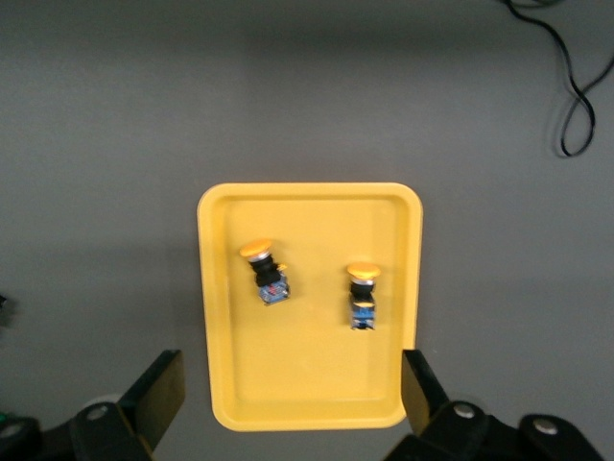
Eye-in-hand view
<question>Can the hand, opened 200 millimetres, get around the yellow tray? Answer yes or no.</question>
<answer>no</answer>
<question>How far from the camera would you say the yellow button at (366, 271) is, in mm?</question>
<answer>The estimated depth of the yellow button at (366, 271) from the camera is 454 millimetres.</answer>
